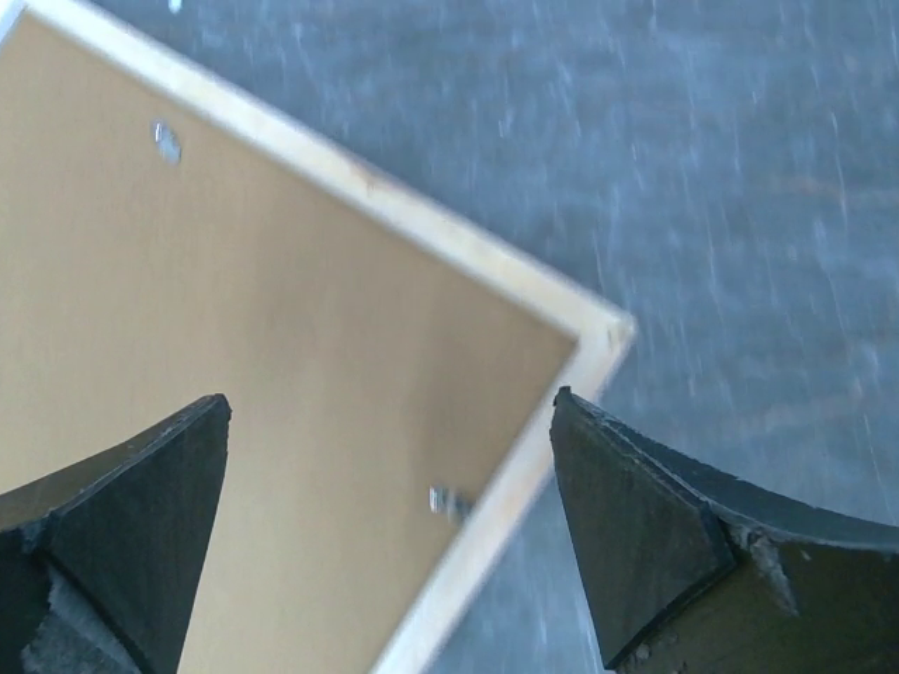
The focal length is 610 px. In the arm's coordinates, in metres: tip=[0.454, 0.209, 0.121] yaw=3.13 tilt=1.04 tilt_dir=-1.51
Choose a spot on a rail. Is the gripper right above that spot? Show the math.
Rail: pixel (364, 176)
Where the gripper would land: (419, 417)
Gap right in the image ≈ -0.024 m
Gap up in the image ≈ 0.105 m
Image right, in the arm's axes = (cos(yaw), sin(yaw)) = (cos(3.13), sin(3.13)) = (-1.000, 0.012)
Image up, in the arm's axes = (-sin(yaw), cos(yaw)) = (-0.012, -1.000)
Move = gap right * image right + gap up * image up = -0.024 * (-1.000, 0.012) + 0.105 * (-0.012, -1.000) = (0.023, -0.105) m
Goal = tip + move = (0.454, 0.209) + (0.023, -0.105) = (0.477, 0.104) m
Distance to move = sqrt(0.023^2 + (-0.105)^2) = 0.107 m
Lined up (within 0.02 m)? 0.107 >= 0.02, so no
